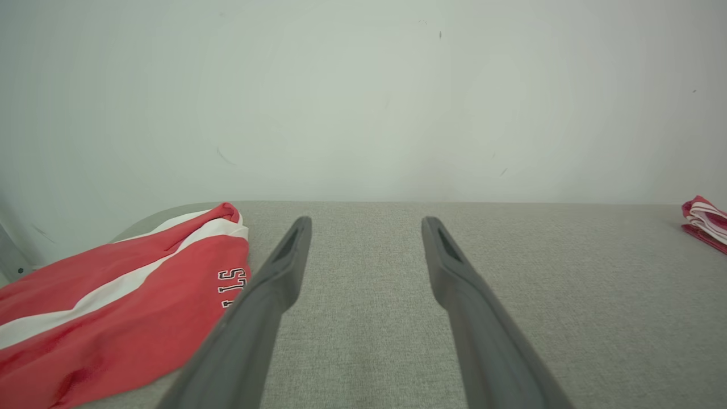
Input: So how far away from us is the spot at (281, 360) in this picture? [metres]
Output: Roughly 0.189 m
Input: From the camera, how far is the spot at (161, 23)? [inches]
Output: Roughly 16.8 in
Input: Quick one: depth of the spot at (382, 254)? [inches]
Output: Roughly 11.3 in
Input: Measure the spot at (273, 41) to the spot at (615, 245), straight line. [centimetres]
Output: Roughly 56.0 cm
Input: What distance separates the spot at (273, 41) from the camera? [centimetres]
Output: Roughly 44.7 cm
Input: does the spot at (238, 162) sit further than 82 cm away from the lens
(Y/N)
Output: N
